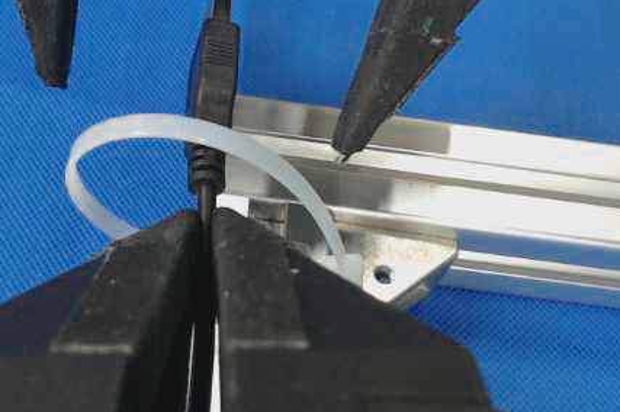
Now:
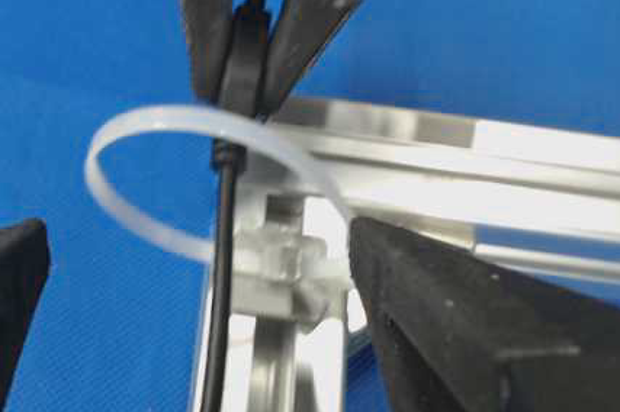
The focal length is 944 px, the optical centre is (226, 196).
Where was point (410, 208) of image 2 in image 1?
[387, 212]
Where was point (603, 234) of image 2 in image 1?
[576, 238]
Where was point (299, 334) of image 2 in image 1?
hidden
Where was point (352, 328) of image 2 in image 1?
hidden
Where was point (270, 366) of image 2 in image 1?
hidden
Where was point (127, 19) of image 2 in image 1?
[112, 27]
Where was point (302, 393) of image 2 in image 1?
hidden
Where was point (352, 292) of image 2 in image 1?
hidden
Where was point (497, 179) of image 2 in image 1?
[473, 184]
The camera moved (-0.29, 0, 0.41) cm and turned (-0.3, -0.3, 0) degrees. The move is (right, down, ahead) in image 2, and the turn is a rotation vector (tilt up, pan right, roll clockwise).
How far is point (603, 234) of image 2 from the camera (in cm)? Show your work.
Same point in image 1: (576, 238)
Lens distortion: small
Without the rotation = (576, 238) rotated by (0.3, 0.3, 0) degrees = (582, 233)
Parallax in x = 582 - 603 = -21 px
Pixels from centre = 582 - 226 = 356 px
Depth = (focal length × move right - pixels from centre × move ahead) / parallax = (944 × (-0.29) - 356 × 0.41) / (-21) = (-273.76 - 145.96) / (-21) = -419.72 / (-21) = 20.0 cm
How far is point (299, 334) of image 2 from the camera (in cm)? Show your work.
Same point in image 1: hidden, so can't triangulate
Estimated depth ≈ 18.5 cm
